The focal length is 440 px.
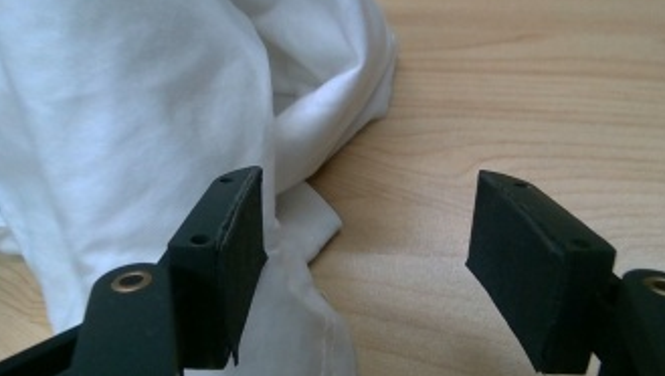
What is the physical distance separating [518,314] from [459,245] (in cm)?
7.0

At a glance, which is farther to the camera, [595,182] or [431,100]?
[431,100]

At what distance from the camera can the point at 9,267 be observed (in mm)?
195

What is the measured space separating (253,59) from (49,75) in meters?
0.05

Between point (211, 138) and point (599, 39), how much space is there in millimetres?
168

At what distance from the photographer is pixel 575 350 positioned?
0.07 m

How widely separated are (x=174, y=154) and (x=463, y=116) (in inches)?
4.61

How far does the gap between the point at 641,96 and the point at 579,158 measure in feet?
0.12

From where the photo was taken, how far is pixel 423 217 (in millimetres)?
160

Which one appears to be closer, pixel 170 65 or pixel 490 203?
pixel 490 203

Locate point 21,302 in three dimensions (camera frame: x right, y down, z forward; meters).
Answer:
(-0.130, 0.048, 0.184)

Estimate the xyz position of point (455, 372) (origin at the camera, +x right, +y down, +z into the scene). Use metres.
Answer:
(0.036, 0.055, 0.132)

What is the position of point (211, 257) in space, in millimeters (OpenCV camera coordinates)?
(-19, 11, 69)

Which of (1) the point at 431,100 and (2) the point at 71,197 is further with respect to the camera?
(1) the point at 431,100

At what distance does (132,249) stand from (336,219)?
0.267ft

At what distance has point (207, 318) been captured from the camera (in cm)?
7.2

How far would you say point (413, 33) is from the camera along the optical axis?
21.1 cm

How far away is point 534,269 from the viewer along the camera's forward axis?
7.6 cm

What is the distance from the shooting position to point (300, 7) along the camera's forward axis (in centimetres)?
13.6

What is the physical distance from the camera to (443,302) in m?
0.14

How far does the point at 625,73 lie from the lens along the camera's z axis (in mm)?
171

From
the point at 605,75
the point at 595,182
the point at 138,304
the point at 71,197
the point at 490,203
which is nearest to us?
the point at 138,304

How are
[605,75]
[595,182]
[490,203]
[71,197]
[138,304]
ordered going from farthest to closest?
[605,75] → [595,182] → [71,197] → [490,203] → [138,304]
